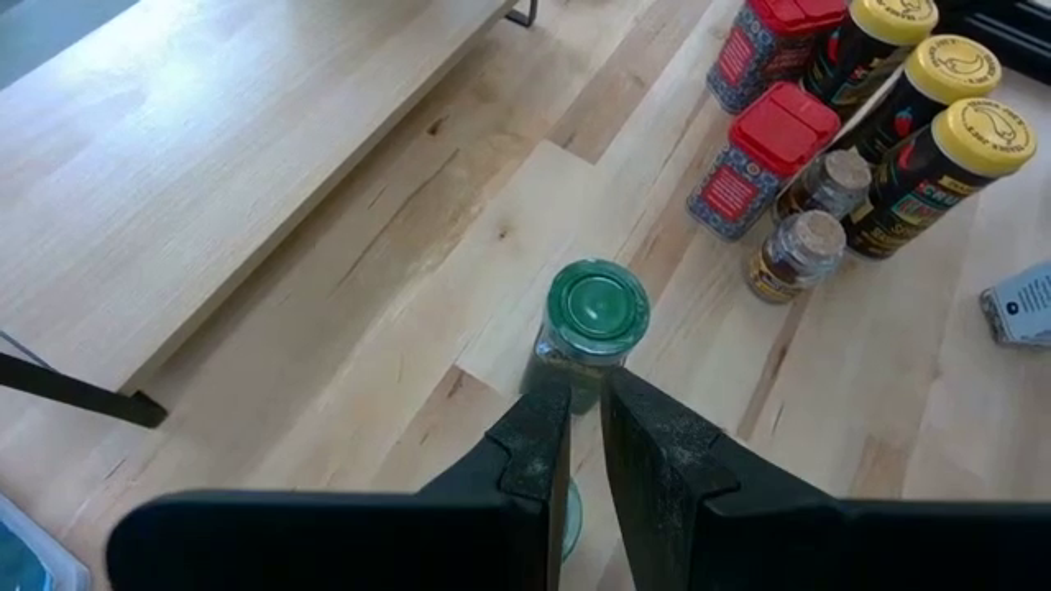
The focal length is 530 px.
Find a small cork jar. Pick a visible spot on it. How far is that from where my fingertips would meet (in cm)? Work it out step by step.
Where the fingertips would meet: at (578, 392), depth ~ 11.0 cm
Small cork jar: at (797, 256), depth ~ 31.4 cm
Forward = object depth - fingertip depth = 31.4 - 11.0 = 20.4 cm
Right of the fingertips ~ 14.9 cm
Down from the fingertips ~ -4.4 cm
Total distance = sqrt(forward**2 + right**2 + down**2) = sqrt(20.4**2 + 14.9**2 + (-4.4)**2) = 25.6 cm
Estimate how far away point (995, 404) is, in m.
0.342
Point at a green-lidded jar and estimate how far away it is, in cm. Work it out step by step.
Pixel: (596, 314)
Opposite edges: (546, 318), (630, 352)
Size in the image = sqrt((630 - 546)**2 + (352 - 318)**2) = 91 px
True size ~ 3.7 cm
Depth = focal length * true size / size in the image = 530 * 3.7 / 91 = 21.5 cm
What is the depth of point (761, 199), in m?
0.331
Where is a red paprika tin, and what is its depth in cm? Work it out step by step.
Pixel: (782, 130)
Opposite edges: (730, 133), (784, 183)
Size in the image = sqrt((784 - 730)**2 + (183 - 133)**2) = 74 px
True size ~ 4.3 cm
Depth = focal length * true size / size in the image = 530 * 4.3 / 74 = 30.8 cm
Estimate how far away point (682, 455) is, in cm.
6.8
